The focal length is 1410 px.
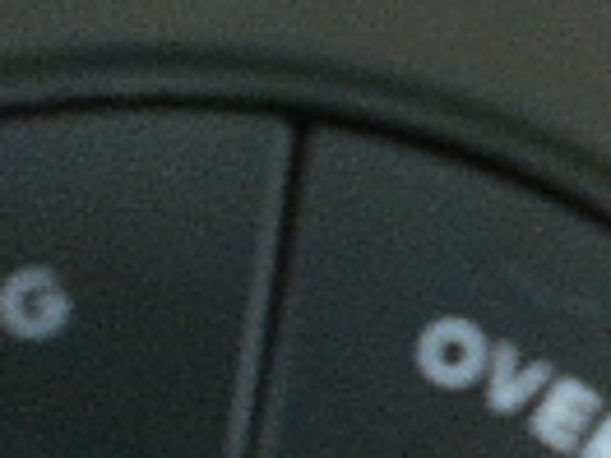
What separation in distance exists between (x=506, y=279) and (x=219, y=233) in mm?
11

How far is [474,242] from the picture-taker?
0.052 meters

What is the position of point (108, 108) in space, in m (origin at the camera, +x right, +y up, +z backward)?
(-0.007, 0.004, -0.052)

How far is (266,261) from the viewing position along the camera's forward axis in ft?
0.169

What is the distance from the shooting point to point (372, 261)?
5.2cm

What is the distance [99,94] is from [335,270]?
0.42 inches

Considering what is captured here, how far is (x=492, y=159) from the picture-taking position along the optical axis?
52 mm

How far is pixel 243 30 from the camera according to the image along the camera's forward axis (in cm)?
5.3

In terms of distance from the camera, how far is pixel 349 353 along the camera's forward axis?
0.168ft

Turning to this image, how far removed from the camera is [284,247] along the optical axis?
0.169 ft

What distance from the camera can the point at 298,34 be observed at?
5.3cm

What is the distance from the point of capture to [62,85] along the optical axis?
2.06 inches

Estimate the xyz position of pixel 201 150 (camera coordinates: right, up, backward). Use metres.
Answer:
(-0.004, 0.003, -0.052)

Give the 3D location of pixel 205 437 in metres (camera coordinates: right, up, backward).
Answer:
(-0.003, -0.007, -0.051)
